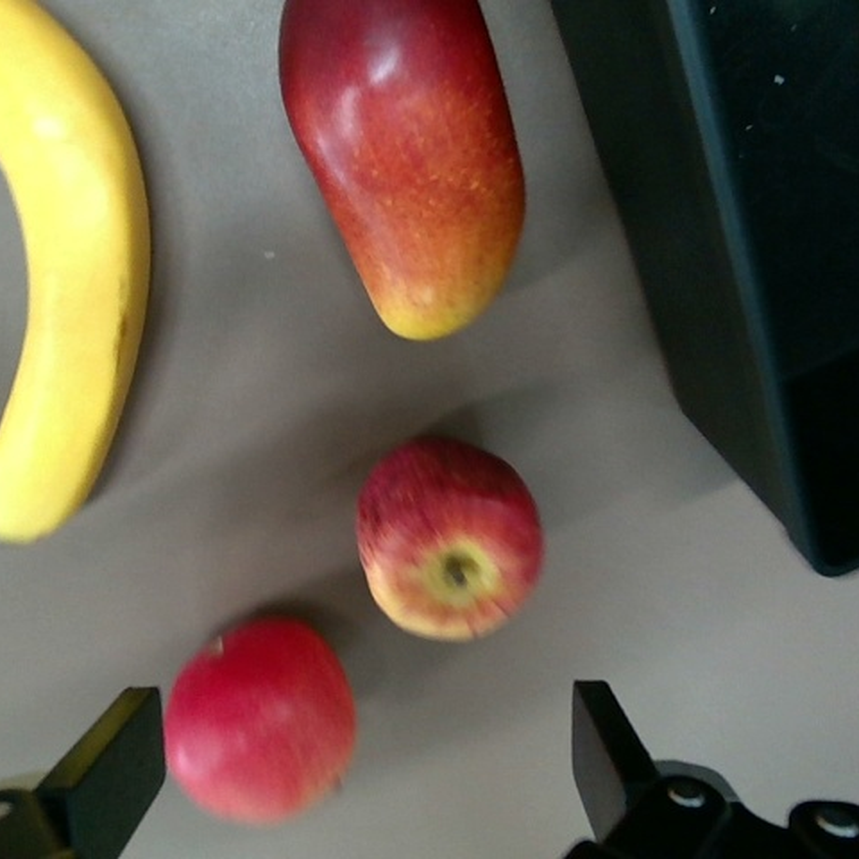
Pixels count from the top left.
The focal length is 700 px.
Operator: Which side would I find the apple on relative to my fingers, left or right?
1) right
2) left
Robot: 1
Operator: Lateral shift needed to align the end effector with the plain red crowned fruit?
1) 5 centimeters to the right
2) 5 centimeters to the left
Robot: 2
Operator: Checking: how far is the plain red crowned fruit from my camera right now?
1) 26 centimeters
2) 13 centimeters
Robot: 1
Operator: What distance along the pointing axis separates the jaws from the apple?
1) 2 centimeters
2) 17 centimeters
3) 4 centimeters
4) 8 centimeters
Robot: 4
